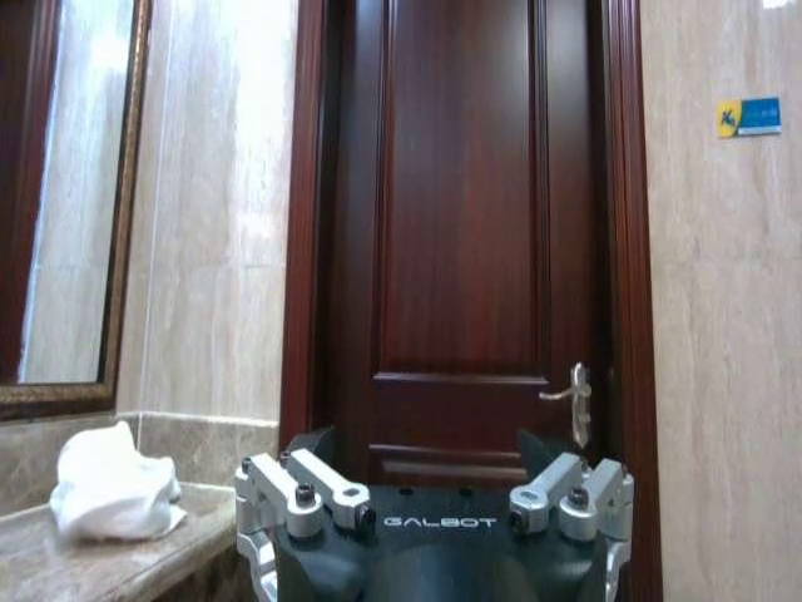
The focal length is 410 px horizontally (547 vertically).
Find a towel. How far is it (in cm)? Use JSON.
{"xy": [114, 489], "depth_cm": 60.3}
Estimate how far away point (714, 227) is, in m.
0.848
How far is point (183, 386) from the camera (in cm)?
96.3
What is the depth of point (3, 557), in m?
0.559
